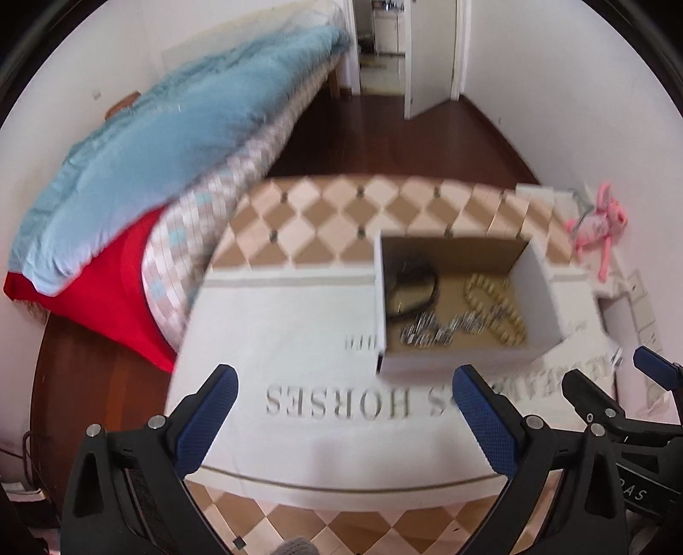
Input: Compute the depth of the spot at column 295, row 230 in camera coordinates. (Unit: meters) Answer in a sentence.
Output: From the viewpoint of this photo, the spot at column 295, row 230 is 0.360 m away.
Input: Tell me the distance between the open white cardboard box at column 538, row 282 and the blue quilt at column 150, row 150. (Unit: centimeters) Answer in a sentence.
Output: The blue quilt at column 150, row 150 lies at a distance from the open white cardboard box at column 538, row 282 of about 58.4 cm.
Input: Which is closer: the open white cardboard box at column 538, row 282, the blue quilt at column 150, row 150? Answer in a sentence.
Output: Depth-wise, of the open white cardboard box at column 538, row 282 and the blue quilt at column 150, row 150, the nearer is the open white cardboard box.
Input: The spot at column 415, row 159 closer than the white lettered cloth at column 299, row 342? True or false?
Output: False.
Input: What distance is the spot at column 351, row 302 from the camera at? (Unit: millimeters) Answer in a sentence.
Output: The spot at column 351, row 302 sits 295 mm from the camera.
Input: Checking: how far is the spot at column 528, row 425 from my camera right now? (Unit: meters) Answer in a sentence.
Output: The range from the camera to the spot at column 528, row 425 is 0.060 m.
